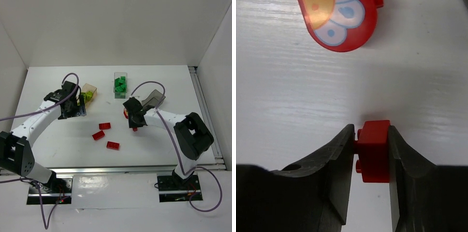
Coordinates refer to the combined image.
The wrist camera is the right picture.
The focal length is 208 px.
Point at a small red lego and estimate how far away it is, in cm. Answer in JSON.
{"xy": [375, 152], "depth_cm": 12.7}
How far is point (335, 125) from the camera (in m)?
0.17
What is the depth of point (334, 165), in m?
0.08
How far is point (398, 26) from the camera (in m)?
0.14
